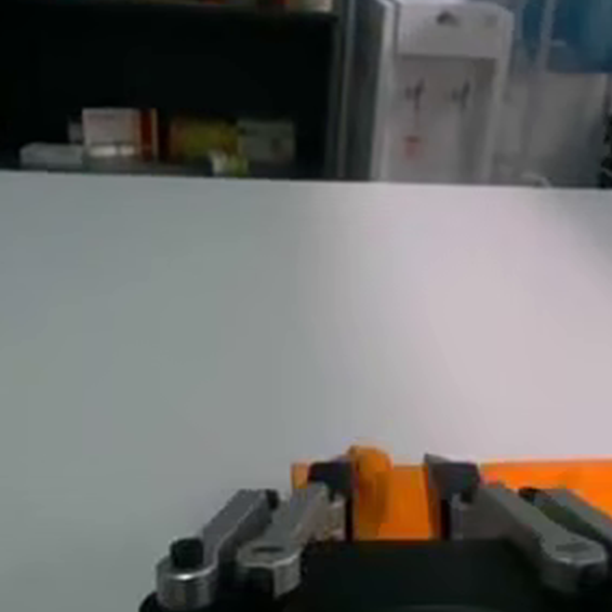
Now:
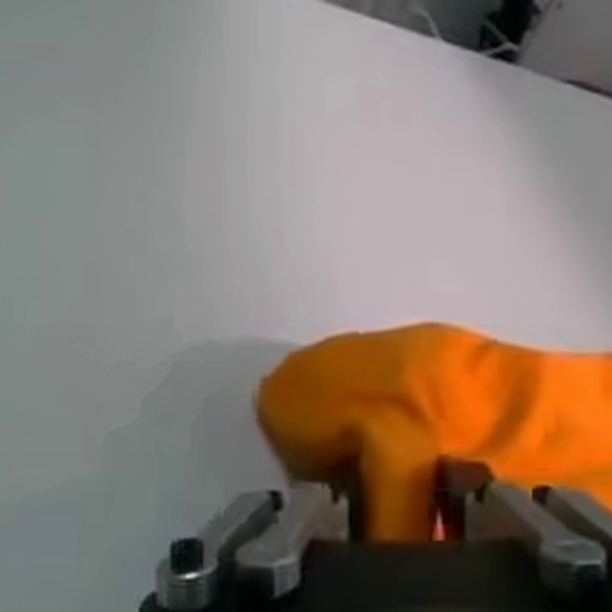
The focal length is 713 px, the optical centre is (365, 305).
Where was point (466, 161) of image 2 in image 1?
[556, 268]
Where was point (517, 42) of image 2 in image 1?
out of view
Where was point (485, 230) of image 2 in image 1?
[578, 313]
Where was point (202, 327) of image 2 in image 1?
[355, 408]
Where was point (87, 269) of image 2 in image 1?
[273, 384]
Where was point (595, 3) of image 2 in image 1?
out of view
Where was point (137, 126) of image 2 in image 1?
[294, 295]
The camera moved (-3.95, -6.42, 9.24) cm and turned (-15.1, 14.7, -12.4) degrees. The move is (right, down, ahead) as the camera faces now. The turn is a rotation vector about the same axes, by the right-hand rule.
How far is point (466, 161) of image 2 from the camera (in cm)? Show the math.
Match in image 1: (556, 268)
Lens distortion: small
Without the rotation = (556, 268) rotated by (15.1, -14.7, 12.4) degrees = (397, 101)
Disparity in x = 397 − 466 = -69 px
Pixels from centre = 397 − 365 = 32 px
Depth = (focal length × move right − pixels from centre × move ahead) / disparity = (713 × (-3.95) − 32 × 9.24) / (-69) = (-2816.35 − 295.68) / (-69) = -3112.03 / (-69) = 45.1 cm
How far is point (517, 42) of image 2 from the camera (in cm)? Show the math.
Match in image 1: out of view, so can't triangulate
Estimated depth ≈ 179.4 cm
